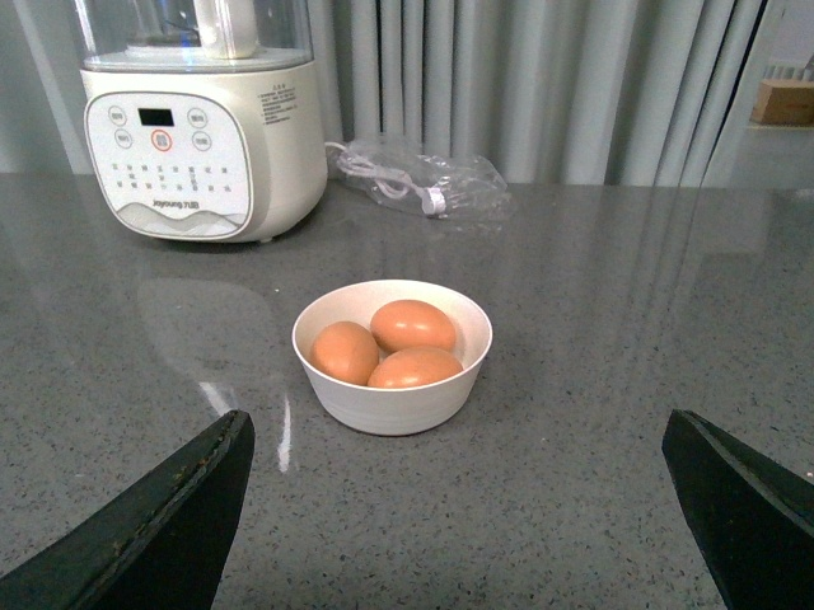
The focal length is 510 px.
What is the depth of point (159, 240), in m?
0.54
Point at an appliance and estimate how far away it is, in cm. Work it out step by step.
Position in the image: (205, 127)
Endpoints: (85, 120), (319, 120)
Size in pixels = 319 - 85 = 234 px
Physical size ≈ 21.3 cm
Depth = focal length × physical size / size in pixels = 510 × 21.3 / 234 = 46.4 cm
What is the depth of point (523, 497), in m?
0.26
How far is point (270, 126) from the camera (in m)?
0.45
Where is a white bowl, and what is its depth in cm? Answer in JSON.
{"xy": [369, 409], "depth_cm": 27.1}
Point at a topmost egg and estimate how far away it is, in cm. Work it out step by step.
Position in the image: (408, 323)
Endpoints: (370, 325), (453, 325)
Size in pixels = 453 - 370 = 83 px
Physical size ≈ 5.5 cm
Depth = focal length × physical size / size in pixels = 510 × 5.5 / 83 = 33.8 cm
